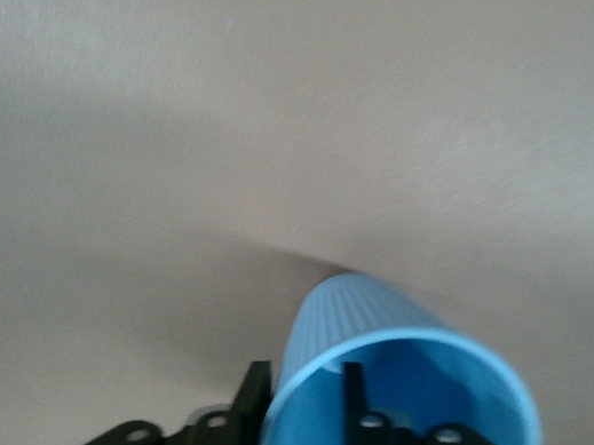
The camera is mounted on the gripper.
Left or right of the gripper: the ribbed cup located at (353, 326)? Answer: Right.
Which one, up or down in the camera frame, makes the tool point straight at the ribbed cup located at (353, 326)? Answer: Up.
